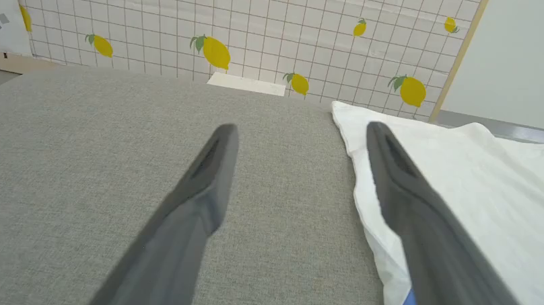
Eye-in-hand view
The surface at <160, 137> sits 34.9 centimeters from the camera.
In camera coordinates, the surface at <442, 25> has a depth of 82.1 centimeters.
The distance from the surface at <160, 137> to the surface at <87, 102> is 11.8 centimeters.
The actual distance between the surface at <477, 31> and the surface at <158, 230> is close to 119.6 centimeters.
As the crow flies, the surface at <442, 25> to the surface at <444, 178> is 66.2 centimeters.
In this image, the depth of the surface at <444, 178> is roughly 34.7 centimeters.
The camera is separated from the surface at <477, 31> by 96.9 centimeters.
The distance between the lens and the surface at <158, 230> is 7.6 centimeters.
